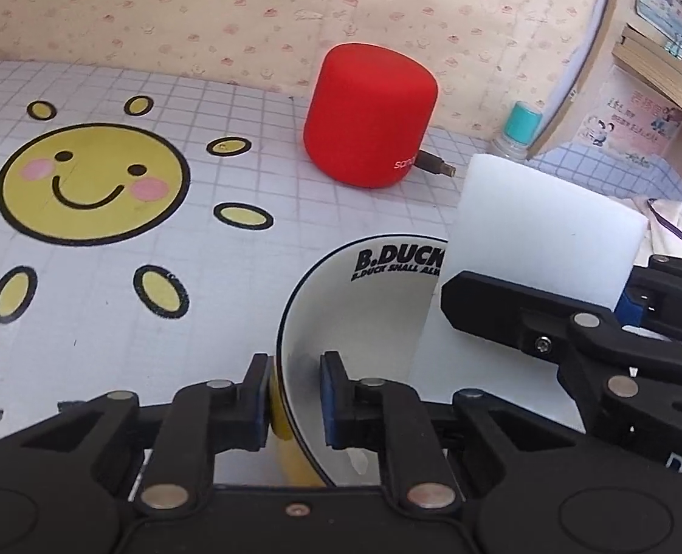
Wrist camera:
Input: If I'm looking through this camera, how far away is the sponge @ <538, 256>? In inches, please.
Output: approximately 5.1 in
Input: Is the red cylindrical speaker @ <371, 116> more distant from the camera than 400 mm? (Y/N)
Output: N
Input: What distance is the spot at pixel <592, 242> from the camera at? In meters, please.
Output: approximately 0.120 m
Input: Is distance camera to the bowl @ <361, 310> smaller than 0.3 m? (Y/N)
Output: Y
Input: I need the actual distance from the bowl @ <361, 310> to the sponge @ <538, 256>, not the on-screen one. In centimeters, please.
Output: approximately 6.3 cm
